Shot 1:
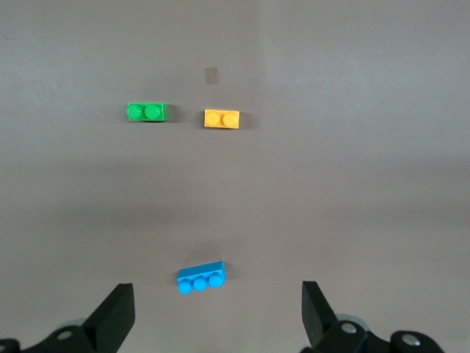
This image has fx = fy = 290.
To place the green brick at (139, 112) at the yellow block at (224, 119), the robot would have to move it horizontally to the right in the image.
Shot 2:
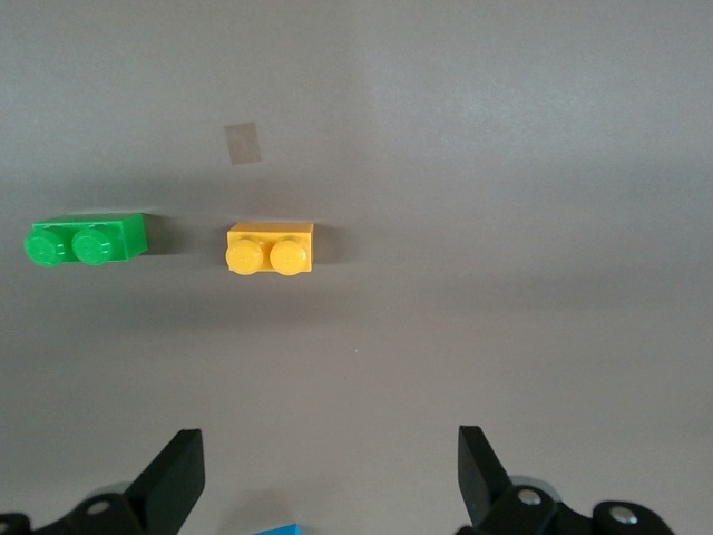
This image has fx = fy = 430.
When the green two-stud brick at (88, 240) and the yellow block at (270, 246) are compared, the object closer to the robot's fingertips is the yellow block.
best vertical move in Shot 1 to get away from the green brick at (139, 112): down
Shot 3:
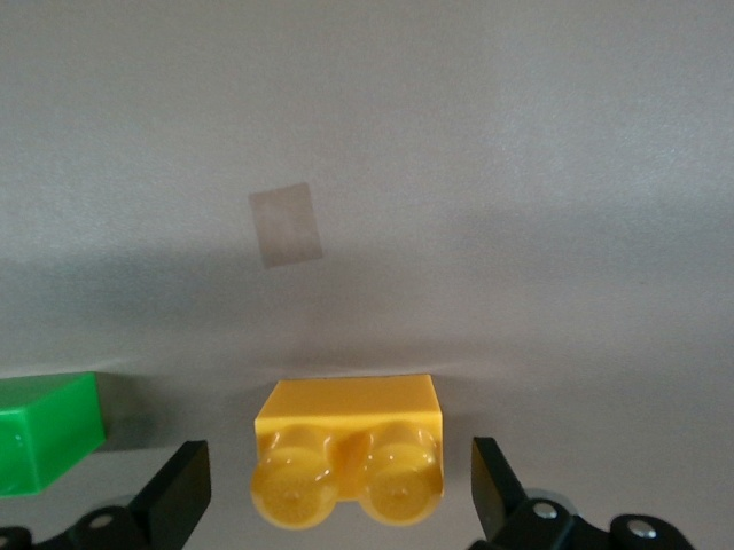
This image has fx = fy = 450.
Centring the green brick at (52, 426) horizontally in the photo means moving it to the right.
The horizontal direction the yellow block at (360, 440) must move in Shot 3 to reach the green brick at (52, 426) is left.
